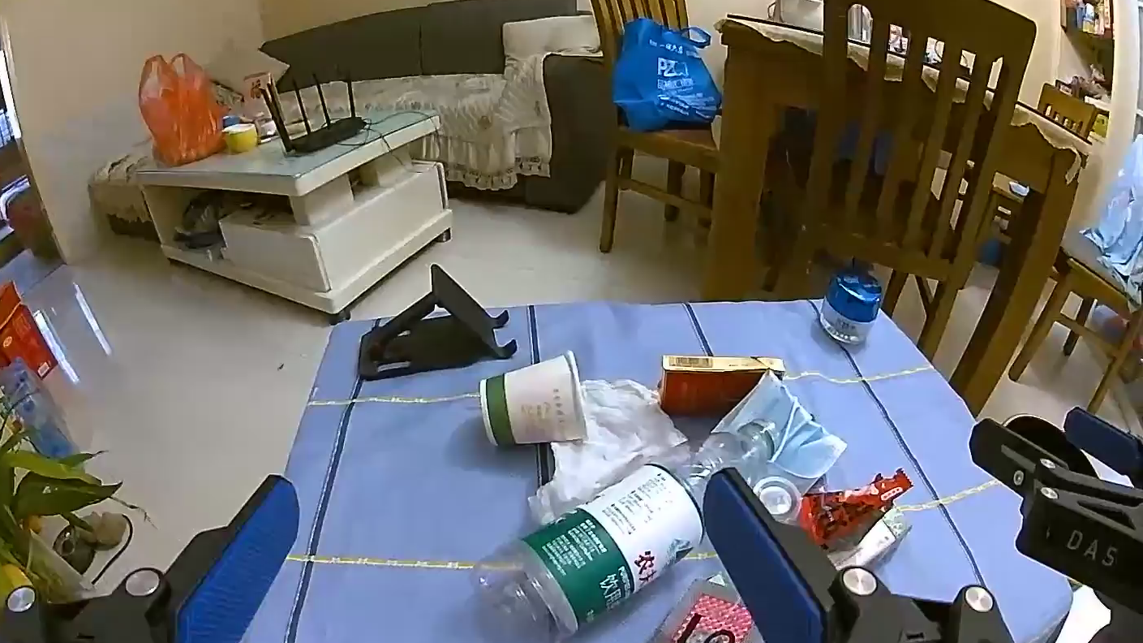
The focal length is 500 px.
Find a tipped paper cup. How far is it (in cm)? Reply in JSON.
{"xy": [536, 399], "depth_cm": 34.1}
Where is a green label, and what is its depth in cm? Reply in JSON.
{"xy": [599, 542], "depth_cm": 23.9}
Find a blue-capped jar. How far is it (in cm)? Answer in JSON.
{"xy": [848, 307], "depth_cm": 41.6}
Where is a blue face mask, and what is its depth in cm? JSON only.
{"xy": [795, 428], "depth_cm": 30.4}
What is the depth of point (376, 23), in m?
2.287
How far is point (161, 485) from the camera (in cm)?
90.8
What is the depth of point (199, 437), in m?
1.025
